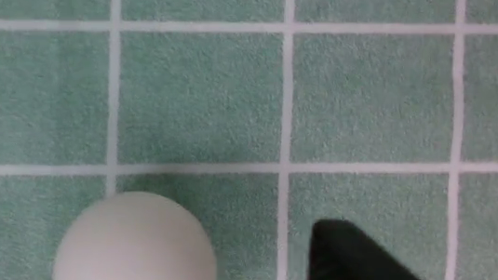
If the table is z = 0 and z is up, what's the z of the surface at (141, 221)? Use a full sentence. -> Relative to the table, the height of the surface at (141, 221) is 2.6 centimeters.
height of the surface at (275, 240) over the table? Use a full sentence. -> The surface at (275, 240) is 0.0 centimeters above the table.
